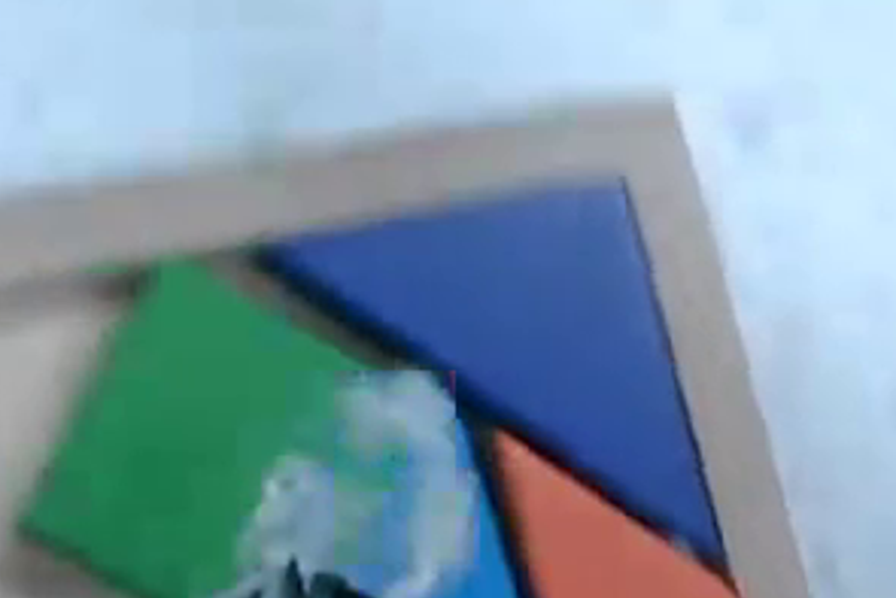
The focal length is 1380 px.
Guess how far the light blue triangle near [475, 569] is from the lens.
a: 47 centimetres
b: 27 centimetres
c: 82 centimetres
d: 15 centimetres
Answer: d
Ignore everything else; how wide is the green square near [186, 438]?
a: 4 centimetres
b: 8 centimetres
c: 16 centimetres
d: 2 centimetres
Answer: d
So how far away from us is the green square near [186, 438] in this picture?
a: 15 centimetres
b: 24 centimetres
Answer: a
How much length does the green square near [186, 438] have?
a: 1 centimetre
b: 2 centimetres
c: 3 centimetres
d: 6 centimetres
Answer: c
